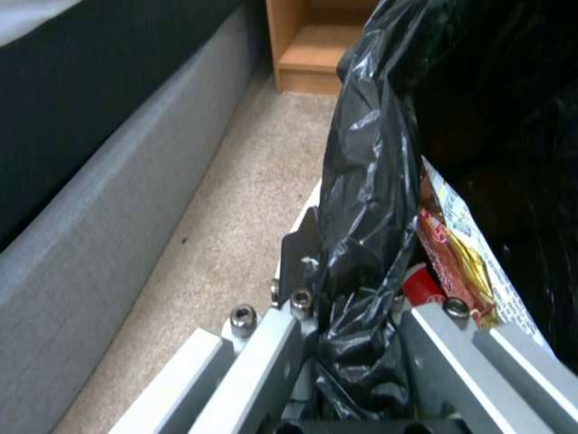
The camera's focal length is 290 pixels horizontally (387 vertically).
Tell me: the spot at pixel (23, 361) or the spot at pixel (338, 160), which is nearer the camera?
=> That would be the spot at pixel (338, 160).
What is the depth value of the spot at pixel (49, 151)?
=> It's roughly 35.5cm from the lens.
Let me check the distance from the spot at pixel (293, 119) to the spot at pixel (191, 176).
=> My estimate is 27.5cm.
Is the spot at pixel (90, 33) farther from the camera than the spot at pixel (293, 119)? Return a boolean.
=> false
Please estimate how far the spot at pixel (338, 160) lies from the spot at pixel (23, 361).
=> I get 43.2cm.
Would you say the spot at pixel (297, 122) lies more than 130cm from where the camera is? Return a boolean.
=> false
